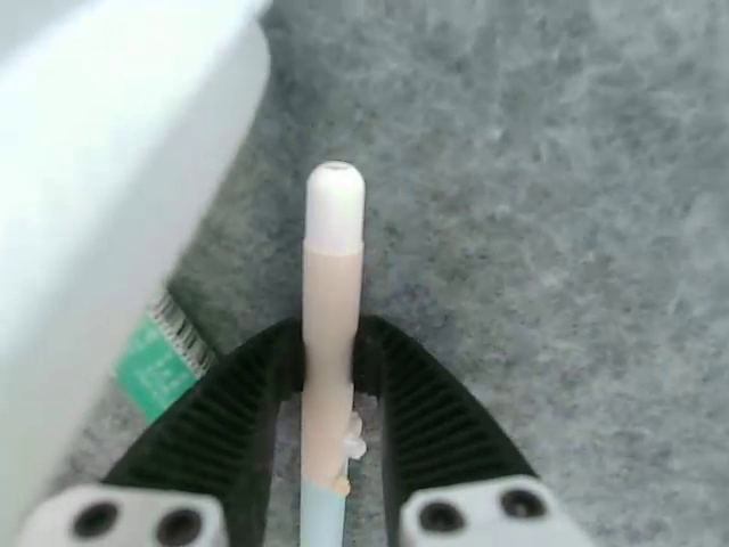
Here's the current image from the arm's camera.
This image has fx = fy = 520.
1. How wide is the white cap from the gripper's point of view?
1.1 cm
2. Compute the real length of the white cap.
1.8 cm
